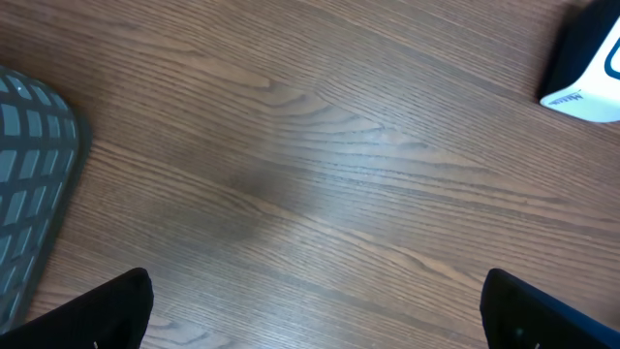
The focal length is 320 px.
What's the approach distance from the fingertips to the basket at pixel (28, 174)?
approx. 13.8 centimeters
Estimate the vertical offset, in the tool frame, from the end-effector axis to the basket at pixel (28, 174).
down by 3.0 centimeters
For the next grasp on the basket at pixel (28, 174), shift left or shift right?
left
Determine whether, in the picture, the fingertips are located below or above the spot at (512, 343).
above
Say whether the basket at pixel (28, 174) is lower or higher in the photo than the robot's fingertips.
higher
